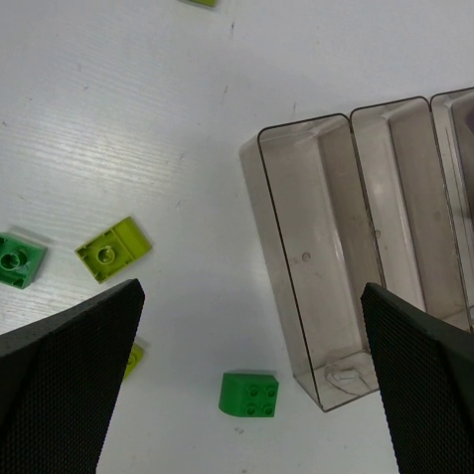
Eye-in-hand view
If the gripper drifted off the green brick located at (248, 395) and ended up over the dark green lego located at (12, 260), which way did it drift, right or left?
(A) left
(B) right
A
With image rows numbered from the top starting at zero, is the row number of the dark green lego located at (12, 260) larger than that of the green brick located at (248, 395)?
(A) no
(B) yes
A
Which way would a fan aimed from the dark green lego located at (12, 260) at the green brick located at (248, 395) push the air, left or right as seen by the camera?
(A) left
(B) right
B
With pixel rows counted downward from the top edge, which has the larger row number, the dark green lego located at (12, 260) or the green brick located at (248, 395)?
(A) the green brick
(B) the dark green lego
A
